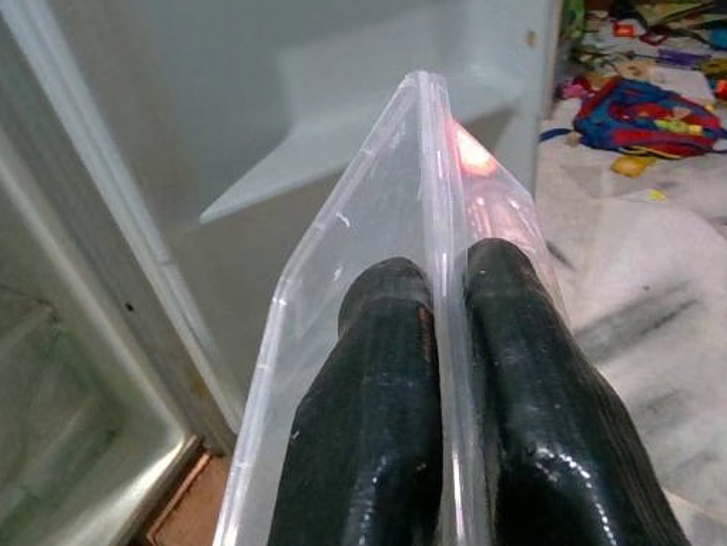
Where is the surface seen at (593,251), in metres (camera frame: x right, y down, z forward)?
(0.487, -0.046, 1.191)

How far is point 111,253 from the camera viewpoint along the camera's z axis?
0.50 m

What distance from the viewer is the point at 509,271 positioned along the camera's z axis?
8.1 cm

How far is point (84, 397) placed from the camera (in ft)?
2.27

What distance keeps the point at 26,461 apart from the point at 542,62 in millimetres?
659

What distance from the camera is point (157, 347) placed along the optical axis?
1.950 ft

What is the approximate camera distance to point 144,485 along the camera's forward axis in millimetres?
704

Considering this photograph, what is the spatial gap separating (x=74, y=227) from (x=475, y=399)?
0.49 m

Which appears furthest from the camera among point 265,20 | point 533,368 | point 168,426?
point 168,426

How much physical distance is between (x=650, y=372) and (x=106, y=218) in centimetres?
89.7

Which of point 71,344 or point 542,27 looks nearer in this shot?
point 542,27

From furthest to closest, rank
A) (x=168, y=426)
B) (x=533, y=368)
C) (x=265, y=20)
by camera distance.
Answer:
(x=168, y=426)
(x=265, y=20)
(x=533, y=368)

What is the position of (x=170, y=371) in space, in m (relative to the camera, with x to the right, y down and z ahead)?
(-0.202, 0.103, 0.626)

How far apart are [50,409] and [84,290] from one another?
0.18 metres

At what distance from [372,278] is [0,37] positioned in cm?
40.6

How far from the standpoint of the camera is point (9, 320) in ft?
2.12

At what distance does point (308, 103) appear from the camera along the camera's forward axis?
50.0cm

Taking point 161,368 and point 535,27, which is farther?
point 161,368

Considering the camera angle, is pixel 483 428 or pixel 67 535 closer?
pixel 483 428

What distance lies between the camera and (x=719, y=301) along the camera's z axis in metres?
1.07

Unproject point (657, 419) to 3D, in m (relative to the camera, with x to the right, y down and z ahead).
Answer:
(0.480, 0.239, 0.926)

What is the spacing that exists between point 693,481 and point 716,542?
0.09 m

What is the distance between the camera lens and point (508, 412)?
62mm
